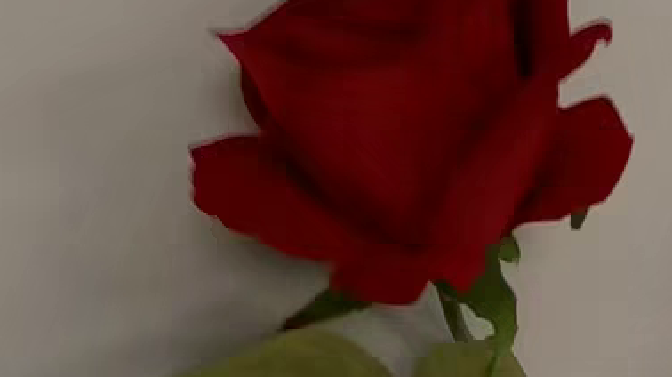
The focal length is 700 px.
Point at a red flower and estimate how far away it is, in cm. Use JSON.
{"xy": [399, 120], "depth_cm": 12.6}
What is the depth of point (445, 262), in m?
0.137
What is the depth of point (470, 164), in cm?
13.1
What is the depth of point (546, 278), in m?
0.219
